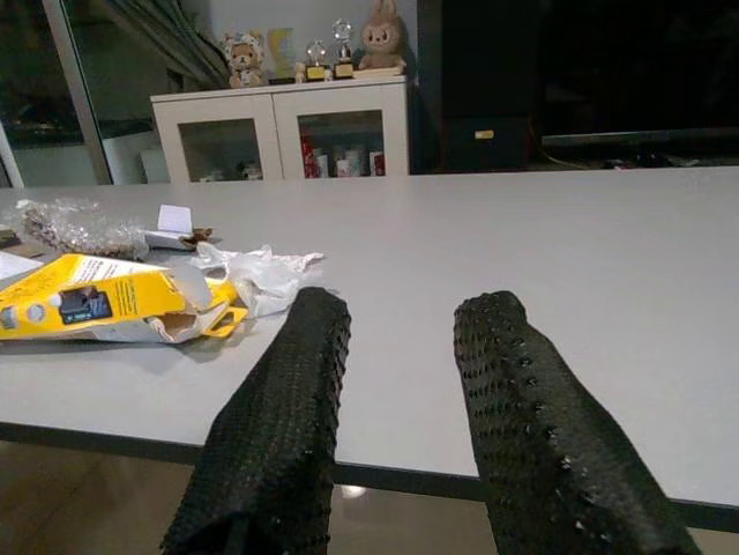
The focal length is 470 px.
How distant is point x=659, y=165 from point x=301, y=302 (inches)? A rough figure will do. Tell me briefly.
The distance from point x=301, y=302 to point x=659, y=165 is 55 inches.
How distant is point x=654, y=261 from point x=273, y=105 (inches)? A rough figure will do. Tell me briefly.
The distance from point x=273, y=105 to point x=654, y=261 is 44 inches.
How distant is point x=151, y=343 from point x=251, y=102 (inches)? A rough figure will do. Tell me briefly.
The distance from point x=251, y=102 to point x=151, y=343 is 43 inches.
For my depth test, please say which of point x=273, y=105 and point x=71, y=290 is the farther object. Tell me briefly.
Between point x=273, y=105 and point x=71, y=290, the greater distance from the camera belongs to point x=273, y=105.
